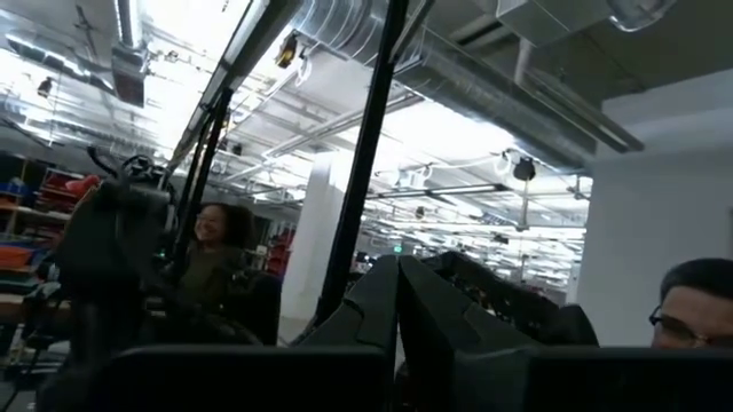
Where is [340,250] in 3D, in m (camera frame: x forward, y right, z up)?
(0.714, -0.054, -0.079)

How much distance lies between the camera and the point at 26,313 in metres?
1.28

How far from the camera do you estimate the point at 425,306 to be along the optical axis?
74mm

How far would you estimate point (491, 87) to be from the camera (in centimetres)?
251.2

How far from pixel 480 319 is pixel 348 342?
0.081 feet

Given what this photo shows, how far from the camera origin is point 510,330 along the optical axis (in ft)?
0.21

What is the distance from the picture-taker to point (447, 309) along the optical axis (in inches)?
2.78

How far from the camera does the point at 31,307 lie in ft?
4.24

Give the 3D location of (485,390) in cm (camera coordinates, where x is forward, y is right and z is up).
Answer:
(4.9, 1.6, -2.4)

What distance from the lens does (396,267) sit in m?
0.09

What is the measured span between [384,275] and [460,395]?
35 mm

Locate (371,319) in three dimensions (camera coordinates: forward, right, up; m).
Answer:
(0.066, 0.000, -0.020)

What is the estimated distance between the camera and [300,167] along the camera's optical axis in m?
5.06

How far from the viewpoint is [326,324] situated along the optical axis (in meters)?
0.07
